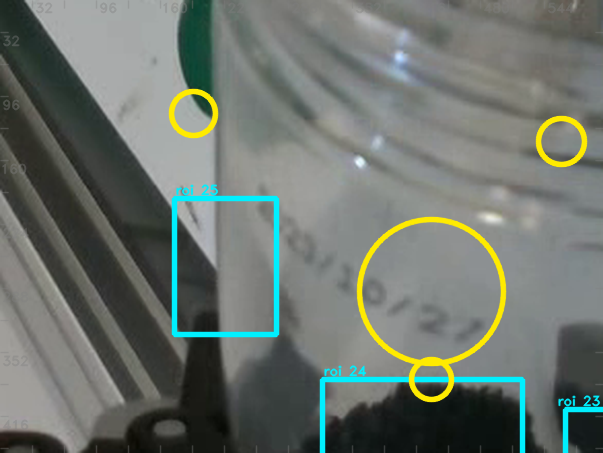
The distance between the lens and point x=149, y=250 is 65cm.
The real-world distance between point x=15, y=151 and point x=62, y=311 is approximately 11cm.
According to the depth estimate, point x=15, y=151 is 66cm from the camera.
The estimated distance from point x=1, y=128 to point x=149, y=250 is 11cm.
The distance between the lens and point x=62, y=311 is 60cm.
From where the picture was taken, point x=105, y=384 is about 58cm away.
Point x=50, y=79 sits 75cm from the camera.
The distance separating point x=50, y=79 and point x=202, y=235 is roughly 31cm.
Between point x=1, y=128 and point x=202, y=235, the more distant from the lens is point x=1, y=128.
